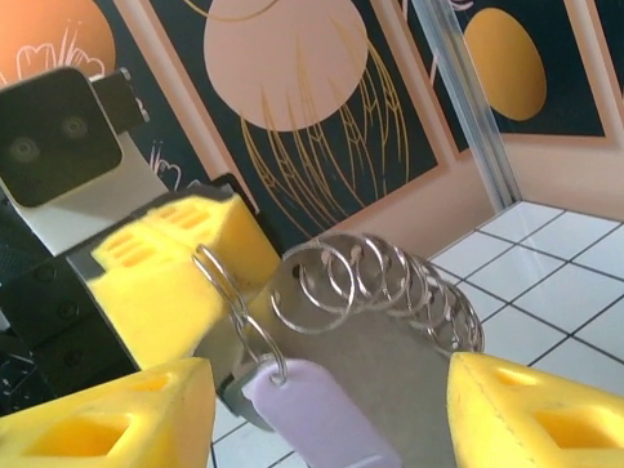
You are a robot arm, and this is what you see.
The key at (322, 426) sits 4.6 cm from the gripper's fingertips.
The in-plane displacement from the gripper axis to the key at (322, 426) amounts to 0.1 cm to the left and 4.0 cm down.
